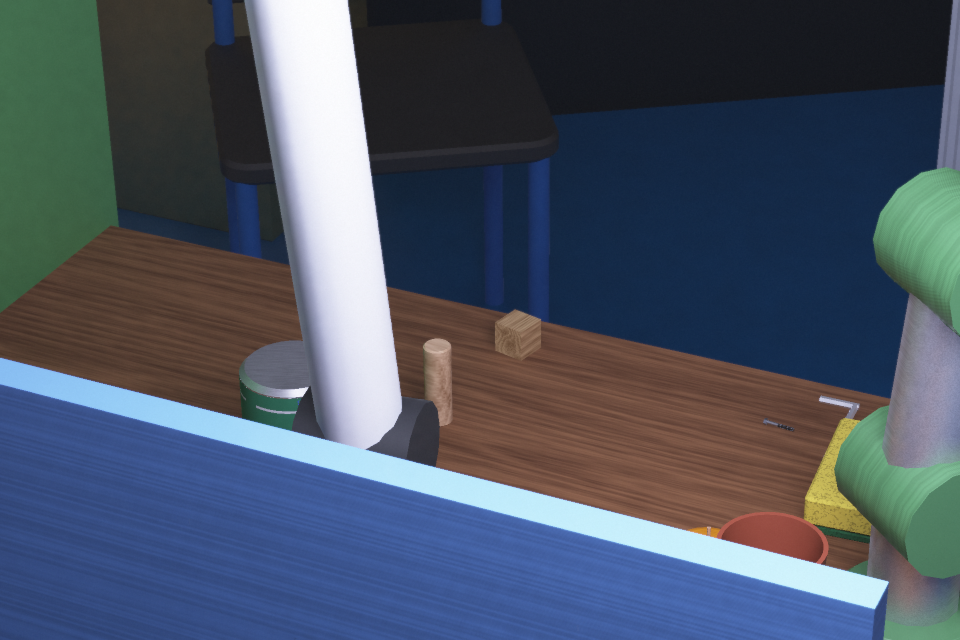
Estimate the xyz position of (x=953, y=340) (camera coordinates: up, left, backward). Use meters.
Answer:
(-0.012, -0.282, -1.404)

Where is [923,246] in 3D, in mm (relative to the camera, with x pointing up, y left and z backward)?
(43, -261, -1387)

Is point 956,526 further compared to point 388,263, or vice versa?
point 388,263

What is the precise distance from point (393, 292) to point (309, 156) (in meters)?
0.73

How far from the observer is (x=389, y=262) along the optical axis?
12.147ft

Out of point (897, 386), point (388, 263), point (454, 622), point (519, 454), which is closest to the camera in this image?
point (454, 622)

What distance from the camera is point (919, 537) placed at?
1.45 meters

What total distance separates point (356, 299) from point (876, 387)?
2.16 metres

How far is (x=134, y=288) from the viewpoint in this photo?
1.97 meters

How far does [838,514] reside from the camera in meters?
1.64

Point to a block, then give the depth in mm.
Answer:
(518, 335), 1852 mm

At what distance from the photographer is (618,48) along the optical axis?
4.12m

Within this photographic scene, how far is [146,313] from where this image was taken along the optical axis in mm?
1933

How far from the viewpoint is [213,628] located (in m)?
1.13

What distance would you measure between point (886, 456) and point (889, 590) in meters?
0.09

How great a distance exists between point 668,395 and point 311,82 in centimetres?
68.1

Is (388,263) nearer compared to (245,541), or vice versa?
(245,541)

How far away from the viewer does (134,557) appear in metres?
1.13
